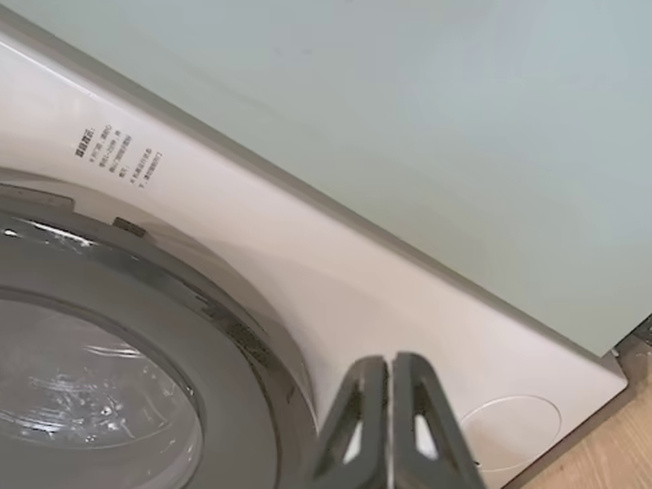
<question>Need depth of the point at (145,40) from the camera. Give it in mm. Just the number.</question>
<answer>394</answer>
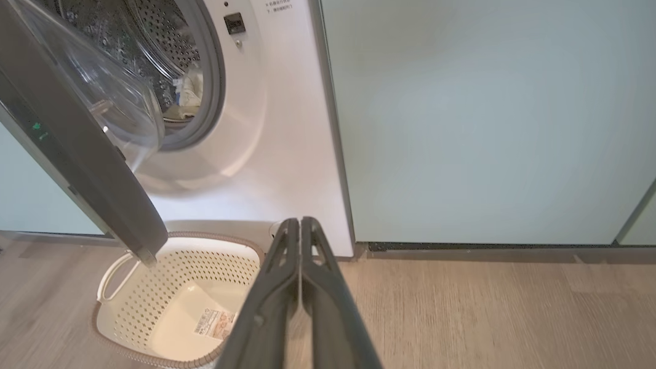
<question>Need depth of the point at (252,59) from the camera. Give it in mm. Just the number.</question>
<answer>384</answer>
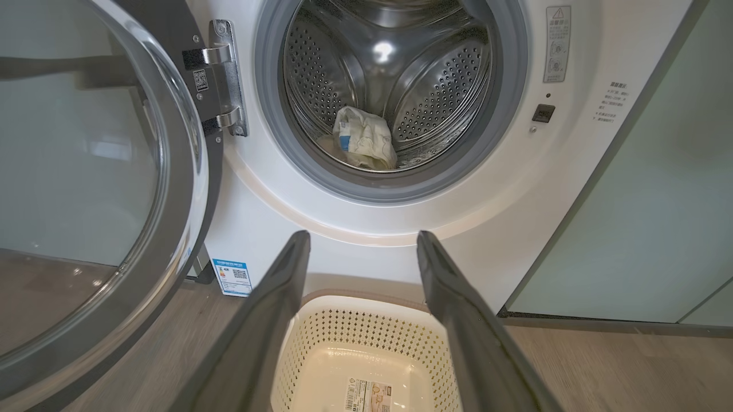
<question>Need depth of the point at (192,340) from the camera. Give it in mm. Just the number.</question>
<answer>578</answer>
